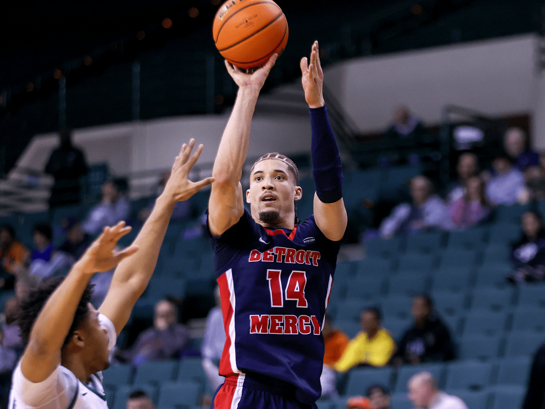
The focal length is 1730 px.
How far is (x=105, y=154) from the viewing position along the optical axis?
97.4 feet

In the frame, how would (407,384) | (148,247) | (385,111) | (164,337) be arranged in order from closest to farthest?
(148,247) < (407,384) < (164,337) < (385,111)

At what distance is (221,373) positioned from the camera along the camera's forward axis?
242 inches

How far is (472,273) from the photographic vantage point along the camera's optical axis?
17.2 m

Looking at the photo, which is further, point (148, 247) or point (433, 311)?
point (433, 311)

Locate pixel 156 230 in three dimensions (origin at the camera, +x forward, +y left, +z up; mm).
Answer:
(5846, 393, -86)

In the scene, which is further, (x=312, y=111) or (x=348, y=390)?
(x=348, y=390)

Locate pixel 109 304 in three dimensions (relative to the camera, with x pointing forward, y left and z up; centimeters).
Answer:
(576, 54, -33)

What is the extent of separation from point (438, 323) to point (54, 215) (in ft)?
37.0

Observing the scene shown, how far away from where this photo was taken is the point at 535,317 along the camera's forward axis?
15.0 m

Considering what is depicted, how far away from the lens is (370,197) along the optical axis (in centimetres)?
2131

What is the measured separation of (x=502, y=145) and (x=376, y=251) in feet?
14.6

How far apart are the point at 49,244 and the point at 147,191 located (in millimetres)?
6039

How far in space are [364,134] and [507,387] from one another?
1672cm

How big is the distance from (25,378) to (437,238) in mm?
14294

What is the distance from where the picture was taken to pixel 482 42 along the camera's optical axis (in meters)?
28.0

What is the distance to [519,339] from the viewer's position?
47.8ft

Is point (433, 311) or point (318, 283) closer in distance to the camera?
point (318, 283)

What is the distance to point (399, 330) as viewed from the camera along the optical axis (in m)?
16.1

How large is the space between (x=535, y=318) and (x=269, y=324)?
9288mm

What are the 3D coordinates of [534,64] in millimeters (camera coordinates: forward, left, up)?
(26790, -4075, 2165)

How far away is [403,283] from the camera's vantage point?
17.7 m

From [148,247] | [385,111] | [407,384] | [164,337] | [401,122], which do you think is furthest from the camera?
[385,111]
